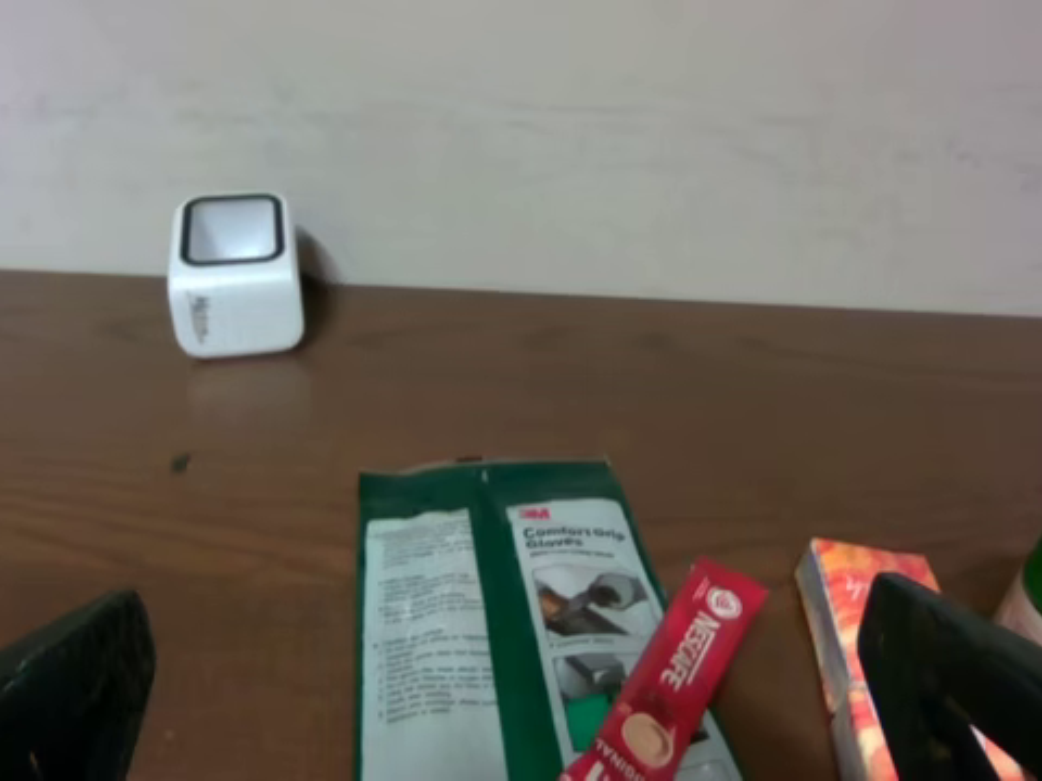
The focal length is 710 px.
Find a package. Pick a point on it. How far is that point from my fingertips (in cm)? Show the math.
Where the fingertips would meet: at (491, 645), depth ≈ 9.5 cm
Package: at (511, 595), depth ≈ 30.2 cm
Forward = object depth − fingertip depth = 30.2 − 9.5 = 20.7 cm
Right of the fingertips ≈ 0.8 cm
Down from the fingertips ≈ 5.5 cm
Distance = √(forward² + right² + down²) = √(20.7² + 0.8² + 5.5²) = 21.4 cm
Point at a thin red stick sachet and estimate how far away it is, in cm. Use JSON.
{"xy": [637, 749], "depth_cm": 23.5}
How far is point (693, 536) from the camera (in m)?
0.358
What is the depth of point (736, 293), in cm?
60.1
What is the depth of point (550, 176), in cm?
56.2
